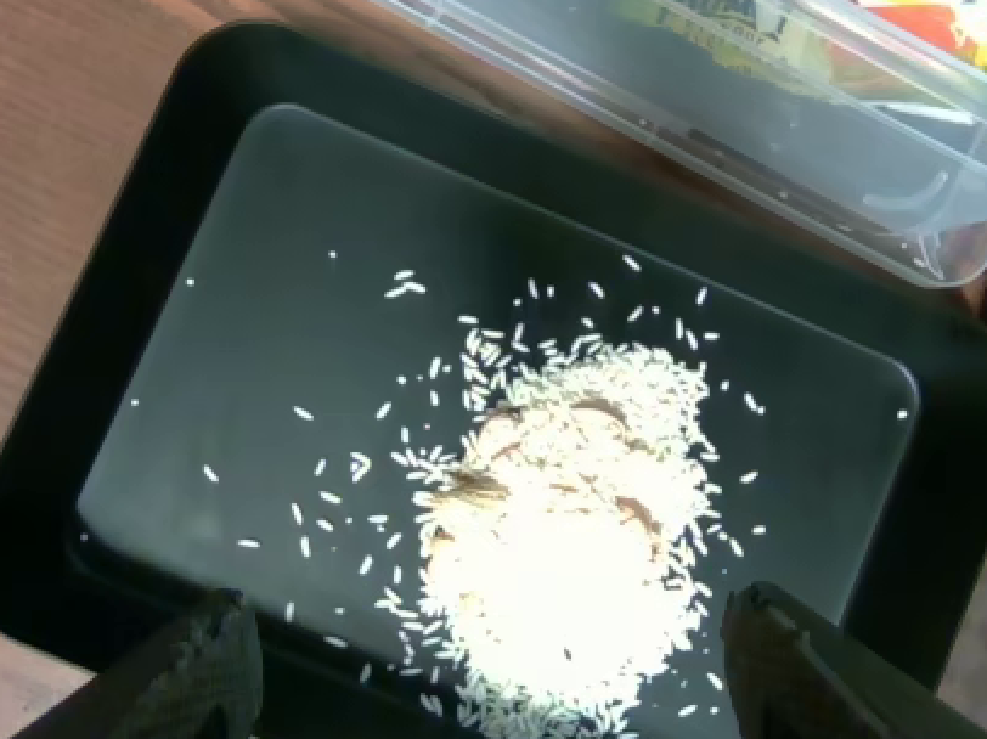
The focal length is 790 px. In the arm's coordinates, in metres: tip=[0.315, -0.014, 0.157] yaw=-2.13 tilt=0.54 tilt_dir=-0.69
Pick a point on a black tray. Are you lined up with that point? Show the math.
Black tray: at (66, 419)
Where the gripper would land: (440, 494)
Offset right in the image ≈ -0.119 m
Offset up in the image ≈ 0.022 m
Image right, in the arm's axes = (cos(yaw), sin(yaw)) = (cos(-2.13), sin(-2.13)) = (-0.531, -0.848)
Image up, in the arm's axes = (-sin(yaw), cos(yaw)) = (0.848, -0.531)
Move = offset right × image right + offset up × image up = -0.119 × (-0.531, -0.848) + 0.022 × (0.848, -0.531) = (0.082, 0.089) m
Target = tip + move = (0.315, -0.014) + (0.082, 0.089) = (0.397, 0.075) m
Distance to move = √(0.082² + 0.089²) = 0.121 m
Lined up (within 0.02 m)? 0.121 ≥ 0.02, so no
